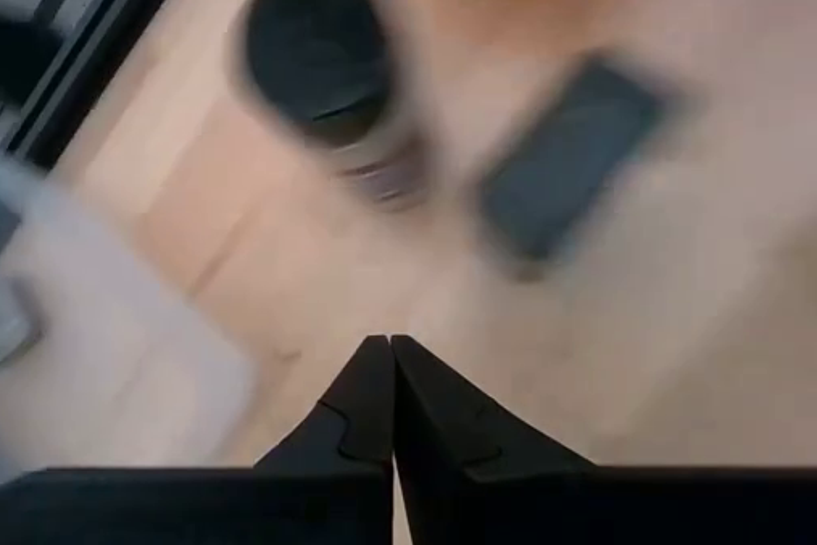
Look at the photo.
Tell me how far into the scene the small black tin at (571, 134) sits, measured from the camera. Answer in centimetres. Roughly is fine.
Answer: 14 cm.
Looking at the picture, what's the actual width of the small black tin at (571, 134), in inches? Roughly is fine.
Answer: 1 in.
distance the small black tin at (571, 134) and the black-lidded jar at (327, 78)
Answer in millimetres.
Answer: 65 mm.
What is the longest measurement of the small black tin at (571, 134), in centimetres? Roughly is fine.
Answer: 5 cm.
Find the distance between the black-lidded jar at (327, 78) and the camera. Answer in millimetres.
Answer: 128 mm.
